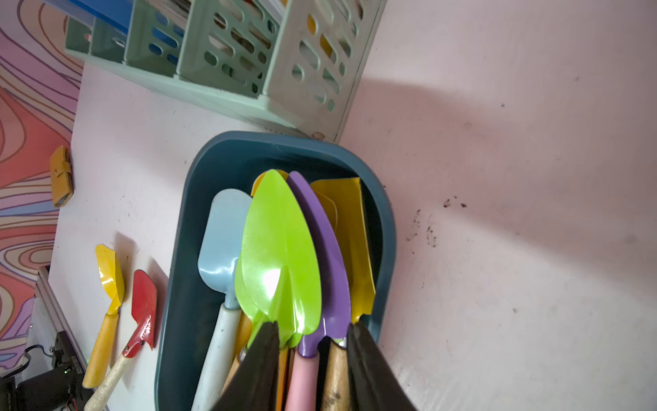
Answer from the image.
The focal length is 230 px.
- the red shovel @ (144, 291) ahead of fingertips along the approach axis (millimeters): 163
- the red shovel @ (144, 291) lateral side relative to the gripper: left
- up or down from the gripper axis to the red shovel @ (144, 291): down
